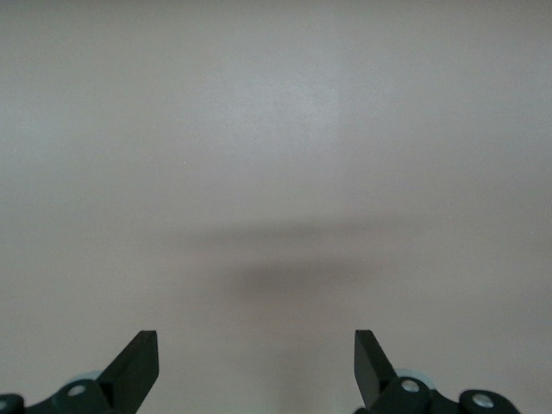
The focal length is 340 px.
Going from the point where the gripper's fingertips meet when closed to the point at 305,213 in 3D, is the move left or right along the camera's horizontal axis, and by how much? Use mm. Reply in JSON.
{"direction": "right", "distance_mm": 57}

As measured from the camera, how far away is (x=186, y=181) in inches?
22.63

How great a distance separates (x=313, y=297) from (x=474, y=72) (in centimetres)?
45.4

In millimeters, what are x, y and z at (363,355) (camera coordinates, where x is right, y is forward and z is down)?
(34, 132, 57)

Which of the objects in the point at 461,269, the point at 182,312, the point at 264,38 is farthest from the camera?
the point at 182,312

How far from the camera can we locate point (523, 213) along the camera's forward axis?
556 millimetres

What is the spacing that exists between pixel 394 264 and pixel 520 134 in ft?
0.954

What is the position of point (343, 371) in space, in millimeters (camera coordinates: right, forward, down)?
(121, 621, 300)

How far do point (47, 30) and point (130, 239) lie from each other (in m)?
0.368

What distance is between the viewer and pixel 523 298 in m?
0.580

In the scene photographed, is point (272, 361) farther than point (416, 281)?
Yes

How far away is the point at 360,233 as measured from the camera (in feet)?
1.885

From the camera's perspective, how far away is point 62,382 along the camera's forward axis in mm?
655

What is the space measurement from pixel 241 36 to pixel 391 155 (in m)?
0.308

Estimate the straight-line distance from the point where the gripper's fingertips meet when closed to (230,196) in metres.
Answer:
0.426

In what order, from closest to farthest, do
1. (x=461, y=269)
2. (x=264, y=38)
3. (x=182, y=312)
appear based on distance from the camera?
(x=264, y=38) → (x=461, y=269) → (x=182, y=312)

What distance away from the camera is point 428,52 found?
0.519 meters

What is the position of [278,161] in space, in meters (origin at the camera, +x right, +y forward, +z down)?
(-0.001, 0.561, -0.082)

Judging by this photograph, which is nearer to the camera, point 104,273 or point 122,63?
point 122,63

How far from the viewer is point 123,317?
62.5cm

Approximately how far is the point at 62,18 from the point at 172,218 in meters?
0.368

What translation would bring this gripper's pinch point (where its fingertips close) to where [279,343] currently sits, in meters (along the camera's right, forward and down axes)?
(0.011, 0.453, 0.184)

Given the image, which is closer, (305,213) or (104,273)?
(305,213)

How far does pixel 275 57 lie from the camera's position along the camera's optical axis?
1.744ft

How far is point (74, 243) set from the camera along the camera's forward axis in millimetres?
605

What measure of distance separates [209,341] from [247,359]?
80 mm

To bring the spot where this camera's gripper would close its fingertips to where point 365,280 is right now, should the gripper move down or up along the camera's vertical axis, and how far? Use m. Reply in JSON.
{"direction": "down", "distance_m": 0.061}
